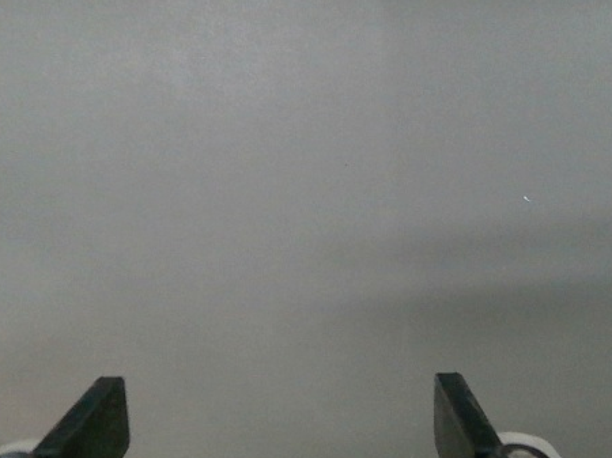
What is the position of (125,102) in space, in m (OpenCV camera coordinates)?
(-0.189, -0.133, 0.550)

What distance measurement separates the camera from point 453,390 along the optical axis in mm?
138

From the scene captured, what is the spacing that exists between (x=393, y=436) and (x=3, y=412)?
46.2cm

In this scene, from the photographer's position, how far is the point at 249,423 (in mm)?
618

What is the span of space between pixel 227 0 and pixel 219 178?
0.181 m

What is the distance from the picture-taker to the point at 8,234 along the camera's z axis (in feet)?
1.935

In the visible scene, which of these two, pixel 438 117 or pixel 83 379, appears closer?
pixel 438 117

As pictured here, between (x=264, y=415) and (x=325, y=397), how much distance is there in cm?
7.4

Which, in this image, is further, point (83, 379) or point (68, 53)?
point (83, 379)

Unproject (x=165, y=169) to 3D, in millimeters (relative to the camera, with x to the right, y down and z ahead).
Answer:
(-150, -64, 562)

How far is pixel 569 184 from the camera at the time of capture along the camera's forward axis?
0.535 meters

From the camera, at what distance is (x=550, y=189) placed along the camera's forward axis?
538mm

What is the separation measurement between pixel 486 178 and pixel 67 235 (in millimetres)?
456

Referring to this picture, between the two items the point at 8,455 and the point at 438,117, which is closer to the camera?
the point at 8,455

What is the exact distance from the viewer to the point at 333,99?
53.4cm

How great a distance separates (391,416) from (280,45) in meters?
0.424

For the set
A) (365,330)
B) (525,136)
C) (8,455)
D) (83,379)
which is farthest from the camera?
(83,379)

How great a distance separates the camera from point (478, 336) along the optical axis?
0.576 metres

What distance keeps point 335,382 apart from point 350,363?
29 millimetres

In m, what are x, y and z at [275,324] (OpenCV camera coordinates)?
(-0.034, 0.105, 0.590)

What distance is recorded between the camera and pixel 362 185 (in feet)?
1.806

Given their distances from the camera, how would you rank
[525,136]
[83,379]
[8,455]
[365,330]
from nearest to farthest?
[8,455] < [525,136] < [365,330] < [83,379]

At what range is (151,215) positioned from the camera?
1.882ft
